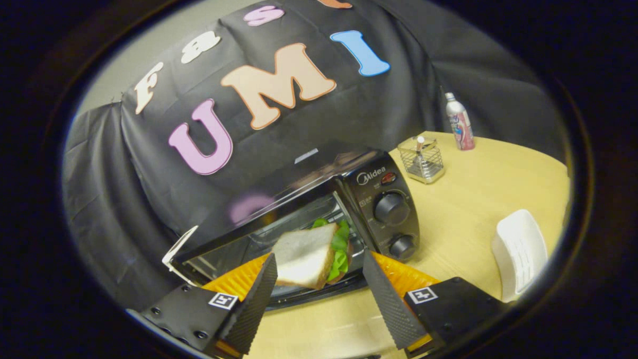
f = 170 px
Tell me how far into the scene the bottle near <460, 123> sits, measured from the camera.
33.3 cm

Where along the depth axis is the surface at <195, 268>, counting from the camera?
16.5 cm

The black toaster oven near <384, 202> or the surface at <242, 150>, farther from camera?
The surface at <242, 150>

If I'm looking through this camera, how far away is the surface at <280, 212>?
13.7 cm

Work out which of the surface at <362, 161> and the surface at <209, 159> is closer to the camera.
The surface at <362, 161>

